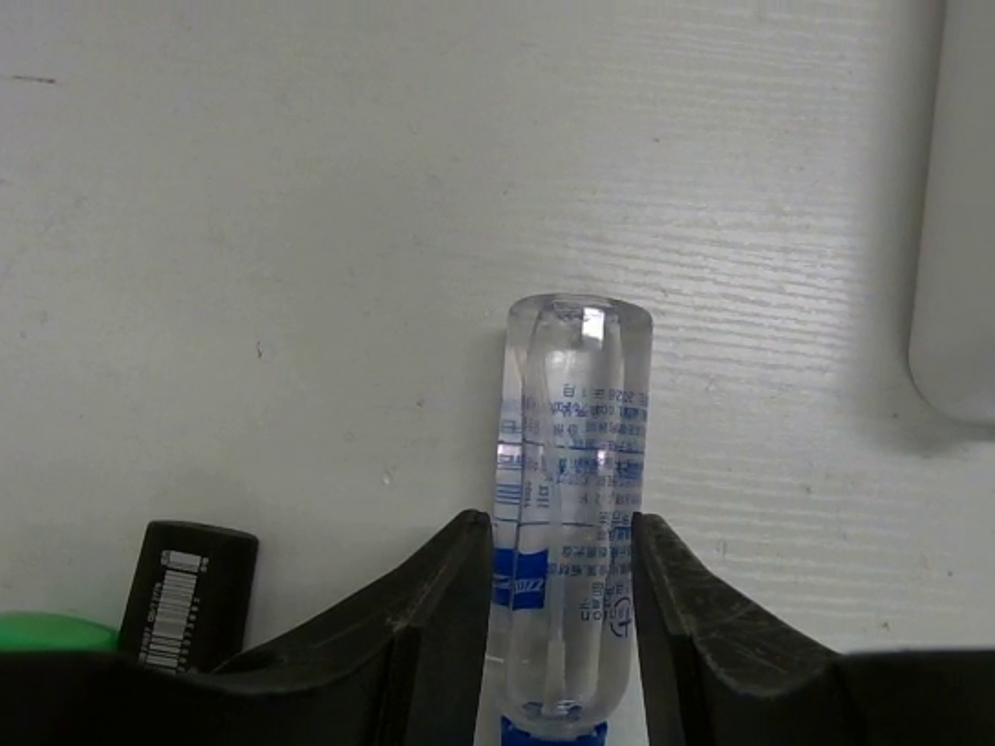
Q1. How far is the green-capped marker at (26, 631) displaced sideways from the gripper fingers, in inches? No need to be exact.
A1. Just about 5 inches left.

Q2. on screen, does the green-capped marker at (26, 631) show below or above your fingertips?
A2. The green-capped marker at (26, 631) appears below the fingertips in the image.

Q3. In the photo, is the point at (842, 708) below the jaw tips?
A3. Yes.

